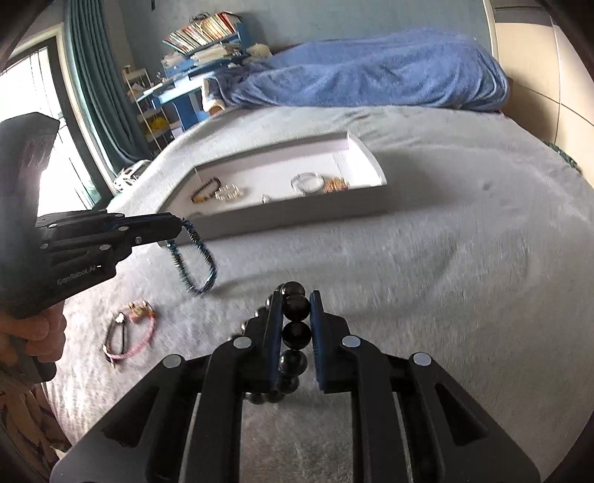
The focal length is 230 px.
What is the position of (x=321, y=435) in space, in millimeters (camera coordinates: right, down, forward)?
(17, 114, 100)

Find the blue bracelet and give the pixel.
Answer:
(193, 266)

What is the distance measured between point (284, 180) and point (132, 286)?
0.850ft

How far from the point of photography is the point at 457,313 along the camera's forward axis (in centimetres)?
13.7

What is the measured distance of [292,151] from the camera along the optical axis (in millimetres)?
372

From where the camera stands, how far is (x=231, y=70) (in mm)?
932

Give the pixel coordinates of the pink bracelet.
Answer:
[132,334]

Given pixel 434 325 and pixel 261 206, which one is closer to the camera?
pixel 434 325

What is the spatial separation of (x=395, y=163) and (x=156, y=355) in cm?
39.8

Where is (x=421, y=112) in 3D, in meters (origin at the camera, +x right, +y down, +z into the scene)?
(0.409, -0.422, 0.560)

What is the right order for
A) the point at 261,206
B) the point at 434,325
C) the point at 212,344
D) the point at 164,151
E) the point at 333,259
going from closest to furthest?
the point at 434,325, the point at 212,344, the point at 333,259, the point at 261,206, the point at 164,151

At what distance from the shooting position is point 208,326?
0.578ft

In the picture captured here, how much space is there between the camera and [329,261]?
8.02 inches

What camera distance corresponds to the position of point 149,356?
15.8 centimetres

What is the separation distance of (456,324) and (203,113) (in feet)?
7.04

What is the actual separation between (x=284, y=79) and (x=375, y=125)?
0.60 m

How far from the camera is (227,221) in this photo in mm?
241

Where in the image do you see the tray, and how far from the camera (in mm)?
(297, 216), 238 mm

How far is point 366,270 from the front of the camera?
18.8cm

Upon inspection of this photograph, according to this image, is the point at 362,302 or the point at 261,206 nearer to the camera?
the point at 362,302
